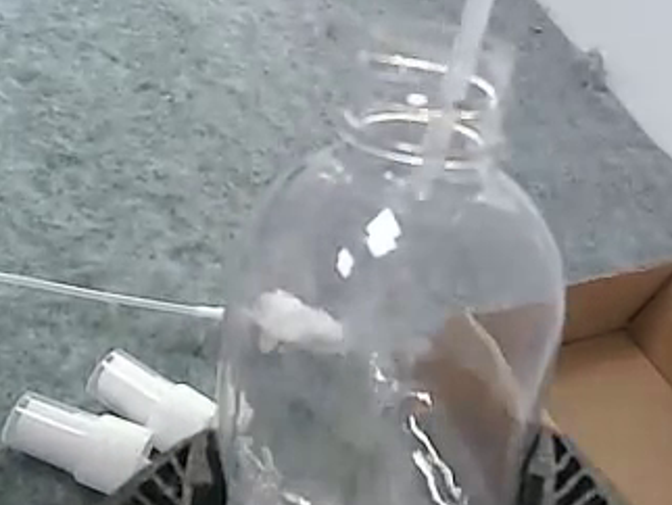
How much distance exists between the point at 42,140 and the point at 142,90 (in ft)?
0.216

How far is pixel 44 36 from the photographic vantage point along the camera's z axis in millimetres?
438

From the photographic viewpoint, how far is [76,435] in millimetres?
291

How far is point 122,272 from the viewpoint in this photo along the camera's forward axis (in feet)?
1.148

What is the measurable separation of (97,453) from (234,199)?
145 mm

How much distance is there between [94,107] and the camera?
41.6 cm

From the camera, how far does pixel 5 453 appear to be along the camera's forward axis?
28.8 cm

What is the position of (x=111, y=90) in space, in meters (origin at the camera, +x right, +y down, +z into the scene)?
(-0.100, -0.072, 0.429)

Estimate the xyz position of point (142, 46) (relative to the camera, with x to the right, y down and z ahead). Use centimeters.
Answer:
(-9.3, -9.9, 46.3)

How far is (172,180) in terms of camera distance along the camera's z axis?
1.310 ft

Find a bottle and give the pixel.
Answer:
[385, 393]

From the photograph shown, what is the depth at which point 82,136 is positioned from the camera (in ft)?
1.306

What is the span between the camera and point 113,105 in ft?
1.384
